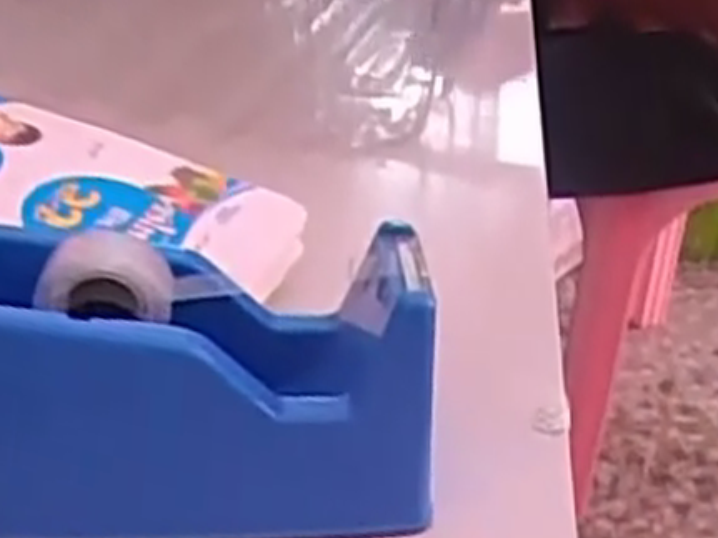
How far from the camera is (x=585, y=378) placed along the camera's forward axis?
4.897ft

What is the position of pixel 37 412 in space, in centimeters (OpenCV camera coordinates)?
(-10.6, 4.7, 43.0)

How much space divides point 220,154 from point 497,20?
29.6cm

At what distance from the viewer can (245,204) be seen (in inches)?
23.77

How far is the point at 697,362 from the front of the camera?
1.75 meters

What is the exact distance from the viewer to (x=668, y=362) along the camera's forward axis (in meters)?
1.74

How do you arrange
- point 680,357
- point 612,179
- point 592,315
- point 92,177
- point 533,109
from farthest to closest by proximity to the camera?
point 680,357 > point 592,315 > point 612,179 > point 533,109 > point 92,177

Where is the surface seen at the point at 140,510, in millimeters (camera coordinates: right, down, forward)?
(-75, 83, 449)

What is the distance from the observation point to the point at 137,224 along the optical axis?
57.6cm

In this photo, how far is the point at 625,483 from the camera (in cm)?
149.5

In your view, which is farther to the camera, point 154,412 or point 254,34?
point 254,34

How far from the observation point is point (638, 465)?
1525 millimetres

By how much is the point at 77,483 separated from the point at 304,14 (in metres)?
0.65

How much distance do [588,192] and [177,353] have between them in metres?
0.92

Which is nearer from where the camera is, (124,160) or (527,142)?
(124,160)

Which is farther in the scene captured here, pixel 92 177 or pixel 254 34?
pixel 254 34

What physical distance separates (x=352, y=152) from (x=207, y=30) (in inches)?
16.70

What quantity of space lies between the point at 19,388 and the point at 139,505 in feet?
0.20

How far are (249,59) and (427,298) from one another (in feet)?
2.46

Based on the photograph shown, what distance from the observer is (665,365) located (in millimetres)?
1726

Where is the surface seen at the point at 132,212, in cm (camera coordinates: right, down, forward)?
(-10.1, -2.5, 58.0)

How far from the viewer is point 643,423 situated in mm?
1597

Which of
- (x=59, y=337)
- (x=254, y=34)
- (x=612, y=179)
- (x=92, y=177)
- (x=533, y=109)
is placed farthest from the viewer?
(x=612, y=179)
